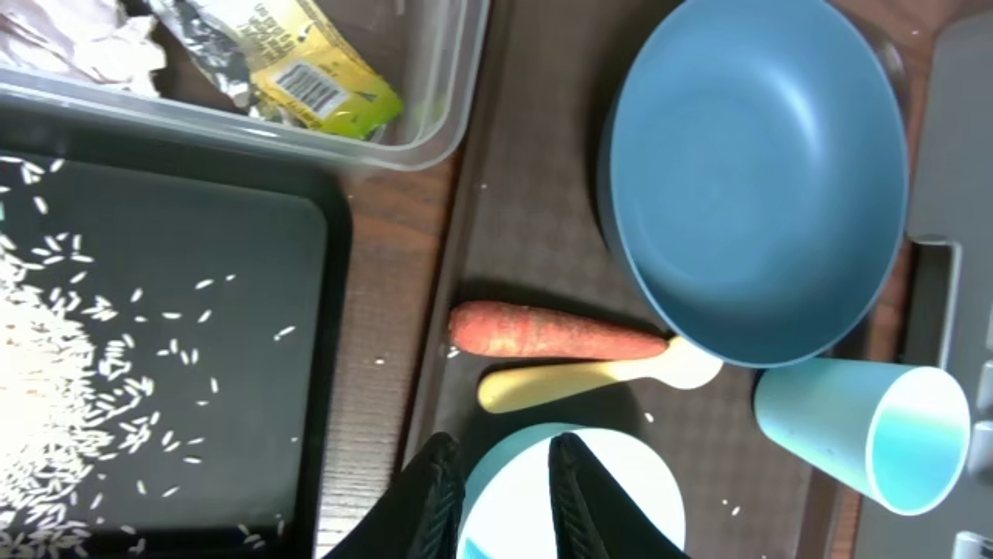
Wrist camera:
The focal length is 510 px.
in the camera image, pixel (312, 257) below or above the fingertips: above
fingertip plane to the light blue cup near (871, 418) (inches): 4.7
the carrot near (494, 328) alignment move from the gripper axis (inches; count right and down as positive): -0.1, 2.2
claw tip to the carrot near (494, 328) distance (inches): 5.8
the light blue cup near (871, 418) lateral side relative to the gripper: right
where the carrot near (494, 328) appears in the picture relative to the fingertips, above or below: above
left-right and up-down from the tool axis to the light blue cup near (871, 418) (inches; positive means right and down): 7.1, 3.8
